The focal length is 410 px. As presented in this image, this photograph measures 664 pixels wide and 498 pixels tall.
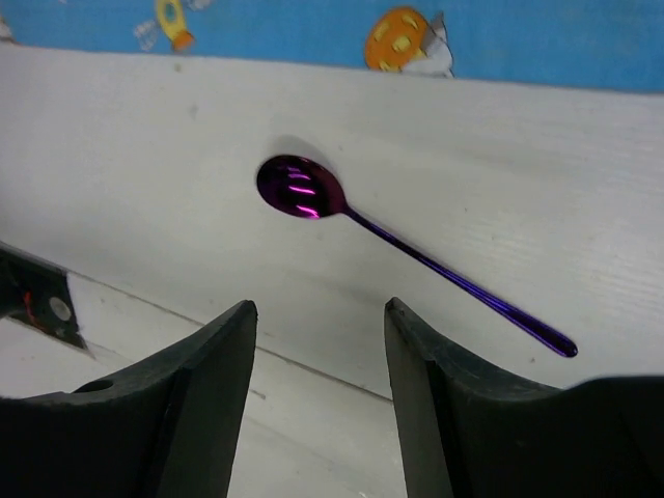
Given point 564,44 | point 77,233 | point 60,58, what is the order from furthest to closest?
point 77,233 → point 60,58 → point 564,44

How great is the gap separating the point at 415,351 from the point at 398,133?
0.16 m

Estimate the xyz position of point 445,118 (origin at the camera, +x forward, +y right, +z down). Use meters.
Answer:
(0.209, 0.057, -0.068)

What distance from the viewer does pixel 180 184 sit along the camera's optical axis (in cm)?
30.6

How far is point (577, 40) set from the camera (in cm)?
17.3

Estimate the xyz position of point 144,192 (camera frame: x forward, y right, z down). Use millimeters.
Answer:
(325, -151, -48)

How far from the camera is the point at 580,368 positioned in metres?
0.23

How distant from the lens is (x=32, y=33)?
306mm

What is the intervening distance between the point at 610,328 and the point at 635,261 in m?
0.04

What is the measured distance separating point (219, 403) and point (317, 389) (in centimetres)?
24.1

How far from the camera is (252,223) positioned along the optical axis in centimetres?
29.1

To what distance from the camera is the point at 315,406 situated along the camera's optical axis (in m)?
0.34

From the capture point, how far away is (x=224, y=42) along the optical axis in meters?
0.24

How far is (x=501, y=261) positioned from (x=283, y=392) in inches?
8.44

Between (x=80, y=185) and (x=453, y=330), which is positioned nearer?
(x=453, y=330)

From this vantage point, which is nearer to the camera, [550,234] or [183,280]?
[550,234]

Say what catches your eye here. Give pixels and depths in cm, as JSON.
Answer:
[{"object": "purple spoon", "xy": [425, 264], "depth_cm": 24.4}]

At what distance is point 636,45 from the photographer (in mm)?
166
